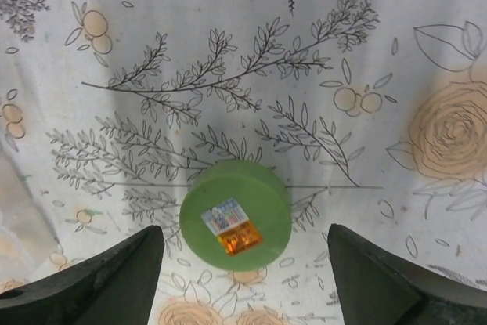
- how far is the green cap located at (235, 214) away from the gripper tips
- 1.0 centimetres
